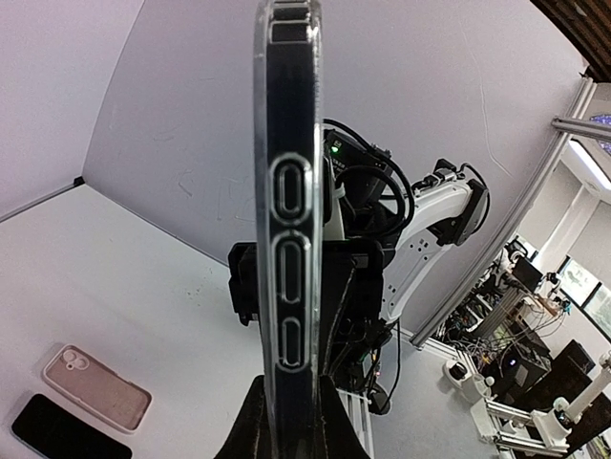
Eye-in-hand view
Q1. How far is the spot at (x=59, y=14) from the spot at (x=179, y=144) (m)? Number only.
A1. 0.405

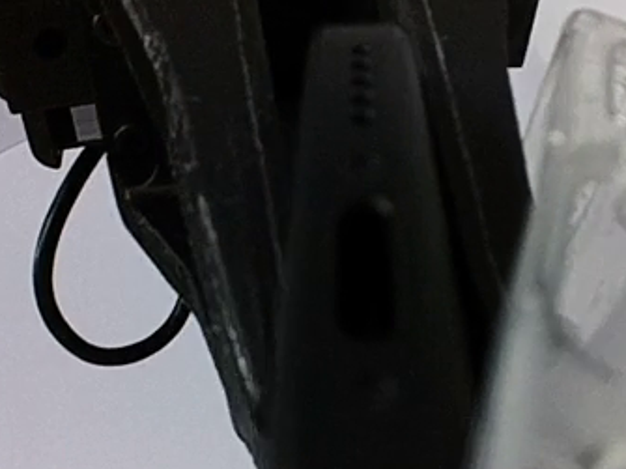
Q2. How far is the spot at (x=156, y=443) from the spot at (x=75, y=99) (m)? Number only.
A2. 0.570

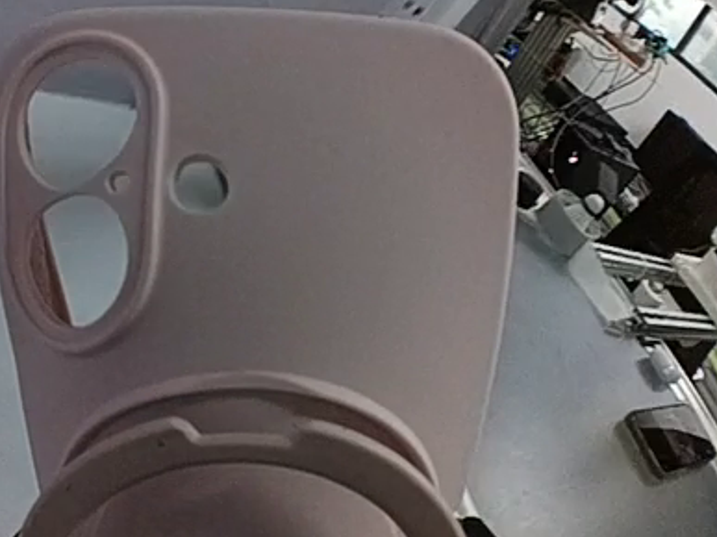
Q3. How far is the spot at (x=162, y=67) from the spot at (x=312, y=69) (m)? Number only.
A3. 0.018

